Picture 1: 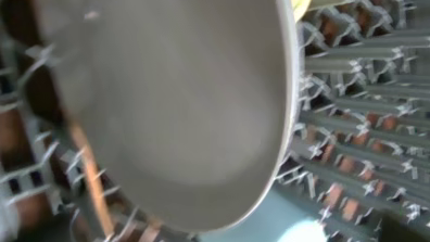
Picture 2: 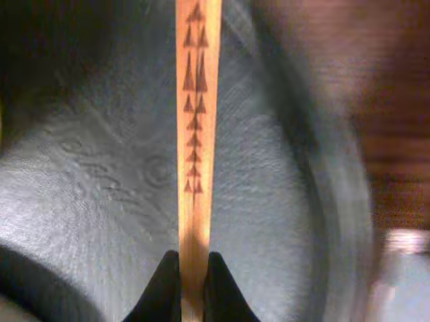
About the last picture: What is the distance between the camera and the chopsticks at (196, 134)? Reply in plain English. About 2.5 inches from the camera.
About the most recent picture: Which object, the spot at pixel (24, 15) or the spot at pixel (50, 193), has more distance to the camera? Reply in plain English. Probably the spot at pixel (50, 193).
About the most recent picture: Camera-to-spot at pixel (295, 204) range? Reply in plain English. Approximately 4.8 inches.
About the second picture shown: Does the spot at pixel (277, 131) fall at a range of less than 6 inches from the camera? yep
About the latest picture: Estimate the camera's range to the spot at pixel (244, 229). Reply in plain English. Looks like 5.0 inches.
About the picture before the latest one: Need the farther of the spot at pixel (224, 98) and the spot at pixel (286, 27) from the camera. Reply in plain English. That's the spot at pixel (224, 98).
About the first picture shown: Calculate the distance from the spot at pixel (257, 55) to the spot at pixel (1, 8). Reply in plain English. Approximately 7.4 inches.
